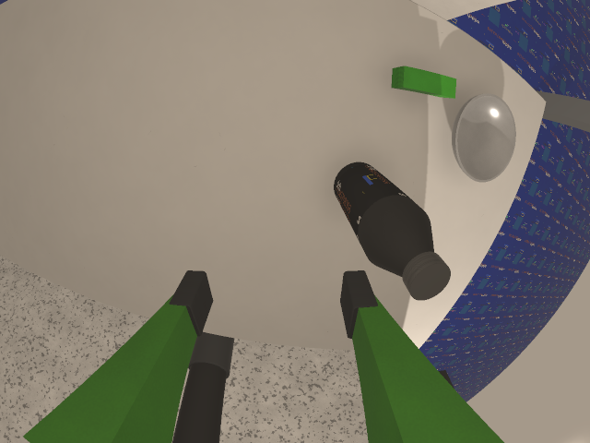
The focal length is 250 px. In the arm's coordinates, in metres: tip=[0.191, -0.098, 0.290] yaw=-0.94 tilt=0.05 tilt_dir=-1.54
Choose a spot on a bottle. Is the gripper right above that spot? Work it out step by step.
Bottle: at (391, 229)
Going straight down, the gripper lands at: (278, 173)
Offset right in the picture ≈ 0.079 m
Offset up in the picture ≈ 0.000 m
Picture right, in the arm's axes = (cos(yaw), sin(yaw)) = (cos(-0.94), sin(-0.94)) = (0.590, -0.808)
Picture up, in the arm's axes = (-sin(yaw), cos(yaw)) = (0.808, 0.590)
Move = offset right · picture right + offset up · picture up = 0.079 · (0.590, -0.808) + 0.000 · (0.808, 0.590) = (0.047, -0.064) m
Goal = tip + move = (0.191, -0.098) + (0.047, -0.064) = (0.238, -0.162) m
Length of the move = √(0.047² + (-0.064)²) = 0.079 m
Lined up (within 0.02 m)? 0.079 ≥ 0.02, so no
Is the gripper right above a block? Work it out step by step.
Block: at (423, 82)
Going straight down, the gripper lands at: (278, 173)
Offset right in the picture ≈ 0.154 m
Offset up in the picture ≈ 0.113 m
Picture right, in the arm's axes = (cos(yaw), sin(yaw)) = (cos(-0.94), sin(-0.94)) = (0.590, -0.808)
Picture up, in the arm's axes = (-sin(yaw), cos(yaw)) = (0.808, 0.590)
Move = offset right · picture right + offset up · picture up = 0.154 · (0.590, -0.808) + 0.113 · (0.808, 0.590) = (0.182, -0.058) m
Goal = tip + move = (0.191, -0.098) + (0.182, -0.058) = (0.373, -0.156) m
Length of the move = √(0.182² + (-0.058)²) = 0.191 m
Lined up (within 0.02 m)? 0.191 ≥ 0.02, so no
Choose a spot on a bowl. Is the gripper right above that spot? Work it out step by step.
Bowl: at (483, 137)
Going straight down, the gripper lands at: (278, 173)
Offset right in the picture ≈ 0.278 m
Offset up in the picture ≈ 0.061 m
Picture right, in the arm's axes = (cos(yaw), sin(yaw)) = (cos(-0.94), sin(-0.94)) = (0.590, -0.808)
Picture up, in the arm's axes = (-sin(yaw), cos(yaw)) = (0.808, 0.590)
Move = offset right · picture right + offset up · picture up = 0.278 · (0.590, -0.808) + 0.061 · (0.808, 0.590) = (0.213, -0.189) m
Goal = tip + move = (0.191, -0.098) + (0.213, -0.189) = (0.404, -0.287) m
Length of the move = √(0.213² + (-0.189)²) = 0.285 m
Lined up (within 0.02 m)? 0.285 ≥ 0.02, so no
